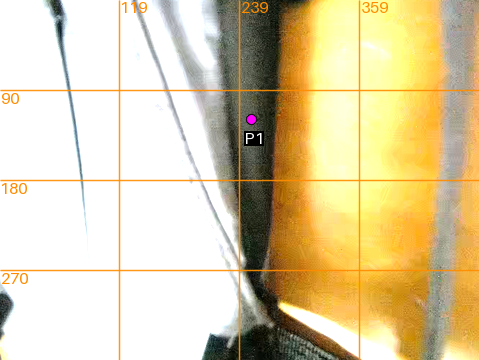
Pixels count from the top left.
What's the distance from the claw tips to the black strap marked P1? Close to 73 millimetres.
